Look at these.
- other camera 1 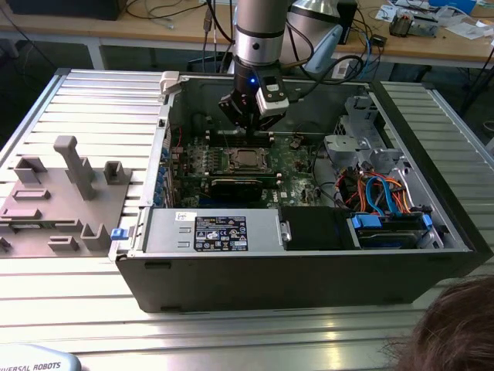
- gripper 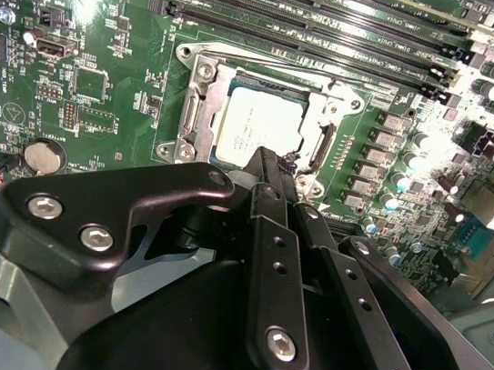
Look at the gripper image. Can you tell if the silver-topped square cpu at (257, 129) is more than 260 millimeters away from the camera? No
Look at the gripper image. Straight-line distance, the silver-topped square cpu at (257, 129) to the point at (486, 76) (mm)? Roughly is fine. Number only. 123
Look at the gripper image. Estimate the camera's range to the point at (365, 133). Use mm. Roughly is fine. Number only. 205
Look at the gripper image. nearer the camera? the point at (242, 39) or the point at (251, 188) point at (251, 188)
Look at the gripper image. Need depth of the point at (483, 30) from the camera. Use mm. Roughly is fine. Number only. 155
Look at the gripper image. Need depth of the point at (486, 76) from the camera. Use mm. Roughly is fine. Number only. 190
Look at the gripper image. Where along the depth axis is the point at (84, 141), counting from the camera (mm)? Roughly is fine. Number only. 204
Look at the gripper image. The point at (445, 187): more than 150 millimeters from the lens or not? Yes
